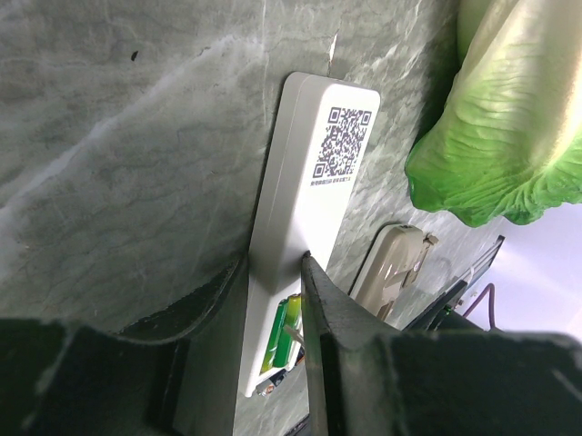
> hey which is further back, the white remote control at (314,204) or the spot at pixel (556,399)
the white remote control at (314,204)
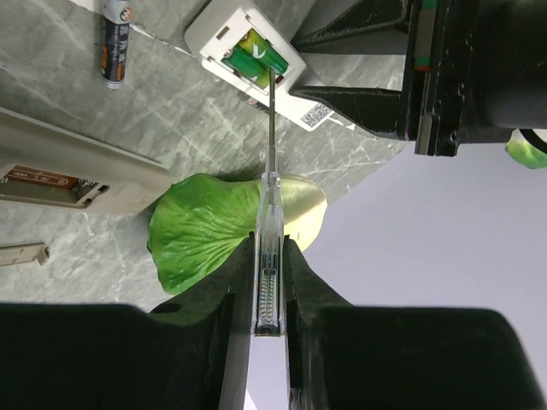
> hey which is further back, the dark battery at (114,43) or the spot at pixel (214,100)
the spot at pixel (214,100)
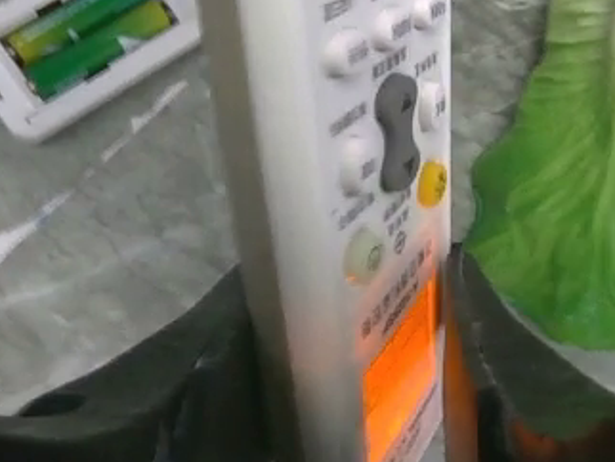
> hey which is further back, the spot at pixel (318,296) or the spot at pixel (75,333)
the spot at pixel (75,333)
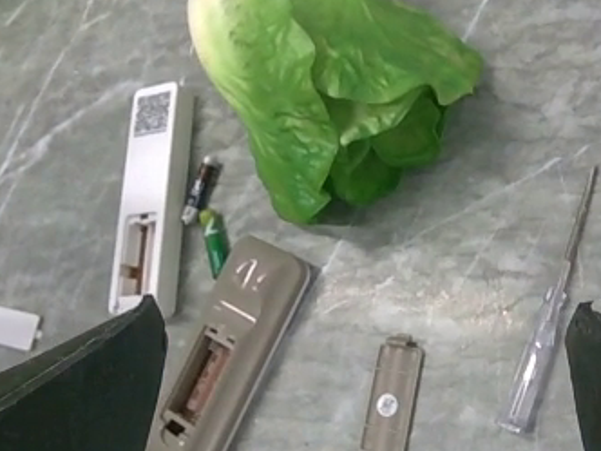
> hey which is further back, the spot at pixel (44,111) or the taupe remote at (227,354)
the spot at pixel (44,111)
